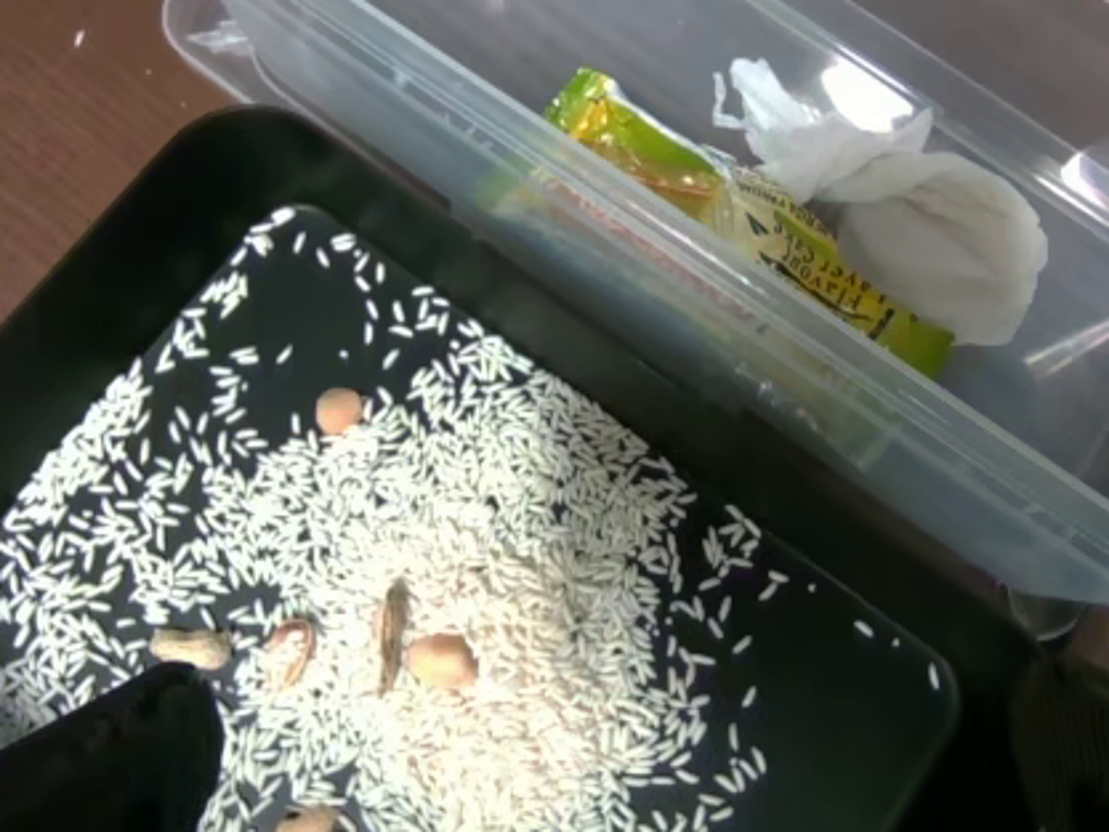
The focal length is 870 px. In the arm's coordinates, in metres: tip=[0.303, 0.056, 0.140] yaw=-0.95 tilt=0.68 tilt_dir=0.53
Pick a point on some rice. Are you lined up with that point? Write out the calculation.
Rice: at (472, 615)
Going straight down, the gripper lands at: (564, 642)
Offset right in the image ~ -0.026 m
Offset up in the image ~ 0.007 m
Image right, in the arm's axes = (cos(yaw), sin(yaw)) = (cos(-0.95), sin(-0.95)) = (0.582, -0.813)
Image up, in the arm's axes = (-sin(yaw), cos(yaw)) = (0.813, 0.582)
Move = offset right * image right + offset up * image up = -0.026 * (0.582, -0.813) + 0.007 * (0.813, 0.582) = (-0.009, 0.025) m
Goal = tip + move = (0.303, 0.056) + (-0.009, 0.025) = (0.294, 0.081) m
Length of the move = sqrt((-0.009)**2 + 0.025**2) = 0.027 m
Lined up (within 0.02 m)? 0.027 >= 0.02, so no
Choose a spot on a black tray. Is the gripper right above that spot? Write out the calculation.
Black tray: at (70, 267)
Going straight down, the gripper lands at: (564, 642)
Offset right in the image ~ -0.127 m
Offset up in the image ~ 0.092 m
Image right, in the arm's axes = (cos(yaw), sin(yaw)) = (cos(-0.95), sin(-0.95)) = (0.582, -0.813)
Image up, in the arm's axes = (-sin(yaw), cos(yaw)) = (0.813, 0.582)
Move = offset right * image right + offset up * image up = -0.127 * (0.582, -0.813) + 0.092 * (0.813, 0.582) = (0.001, 0.157) m
Goal = tip + move = (0.303, 0.056) + (0.001, 0.157) = (0.304, 0.213) m
Length of the move = sqrt(0.001**2 + 0.157**2) = 0.157 m
Lined up (within 0.02 m)? 0.157 >= 0.02, so no
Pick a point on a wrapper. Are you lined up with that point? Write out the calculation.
Wrapper: at (738, 200)
Going straight down, the gripper lands at: (564, 642)
Offset right in the image ~ 0.046 m
Offset up in the image ~ 0.123 m
Image right, in the arm's axes = (cos(yaw), sin(yaw)) = (cos(-0.95), sin(-0.95)) = (0.582, -0.813)
Image up, in the arm's axes = (-sin(yaw), cos(yaw)) = (0.813, 0.582)
Move = offset right * image right + offset up * image up = 0.046 * (0.582, -0.813) + 0.123 * (0.813, 0.582) = (0.127, 0.034) m
Goal = tip + move = (0.303, 0.056) + (0.127, 0.034) = (0.430, 0.090) m
Length of the move = sqrt(0.127**2 + 0.034**2) = 0.131 m
Lined up (within 0.02 m)? 0.131 >= 0.02, so no
